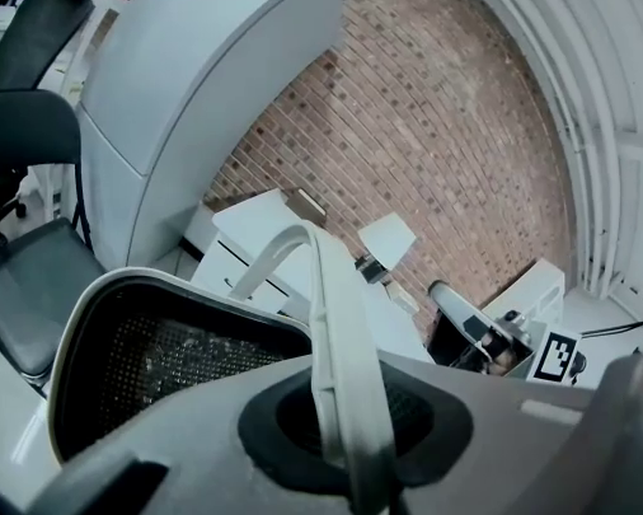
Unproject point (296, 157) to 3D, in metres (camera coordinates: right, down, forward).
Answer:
(-0.142, -0.537, 0.968)

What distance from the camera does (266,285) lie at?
0.65m

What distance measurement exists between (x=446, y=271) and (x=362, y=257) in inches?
32.95

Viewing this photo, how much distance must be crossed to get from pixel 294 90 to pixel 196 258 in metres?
1.20

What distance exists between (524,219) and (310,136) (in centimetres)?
162.0

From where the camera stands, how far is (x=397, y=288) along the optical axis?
1205mm

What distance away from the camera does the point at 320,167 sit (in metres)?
0.98

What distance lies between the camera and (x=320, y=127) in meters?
0.89

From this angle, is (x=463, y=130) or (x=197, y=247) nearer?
(x=463, y=130)

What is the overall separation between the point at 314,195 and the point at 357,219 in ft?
0.94

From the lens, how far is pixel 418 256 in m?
1.19

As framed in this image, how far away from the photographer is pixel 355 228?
1133 millimetres

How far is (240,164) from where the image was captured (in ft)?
3.29

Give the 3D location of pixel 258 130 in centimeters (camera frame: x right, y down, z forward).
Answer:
(-35.1, -67.4, 91.0)

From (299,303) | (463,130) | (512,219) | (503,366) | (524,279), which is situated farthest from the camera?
(524,279)

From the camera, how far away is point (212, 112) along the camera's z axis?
52.2cm

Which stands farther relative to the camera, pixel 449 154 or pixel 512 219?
pixel 512 219

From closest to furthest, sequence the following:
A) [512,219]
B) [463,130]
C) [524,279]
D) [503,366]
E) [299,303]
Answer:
1. [503,366]
2. [299,303]
3. [463,130]
4. [512,219]
5. [524,279]

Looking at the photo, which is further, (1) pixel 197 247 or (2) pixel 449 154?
(1) pixel 197 247

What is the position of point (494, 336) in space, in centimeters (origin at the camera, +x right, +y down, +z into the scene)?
(17.4, 8.2, 14.1)

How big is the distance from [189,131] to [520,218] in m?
1.96

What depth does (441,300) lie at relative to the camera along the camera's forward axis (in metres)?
0.17

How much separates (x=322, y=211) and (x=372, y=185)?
12.85 inches
